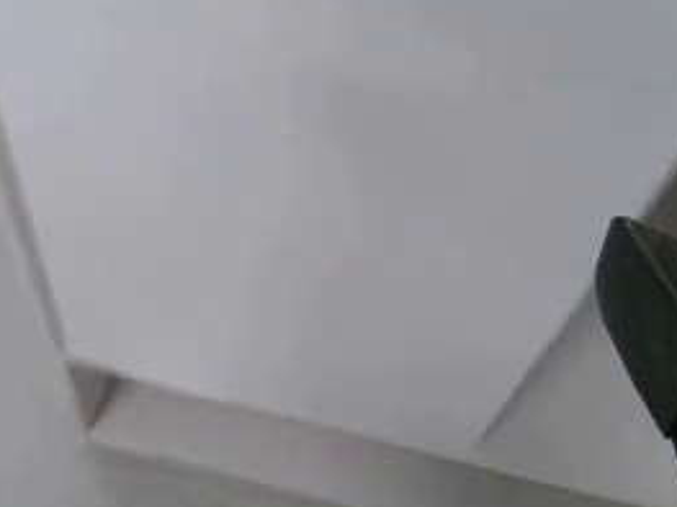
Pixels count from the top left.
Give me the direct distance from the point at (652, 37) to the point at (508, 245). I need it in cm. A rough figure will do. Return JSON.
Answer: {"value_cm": 11}
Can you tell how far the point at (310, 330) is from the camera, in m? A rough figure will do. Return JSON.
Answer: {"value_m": 0.44}
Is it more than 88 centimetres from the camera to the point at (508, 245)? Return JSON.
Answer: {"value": false}
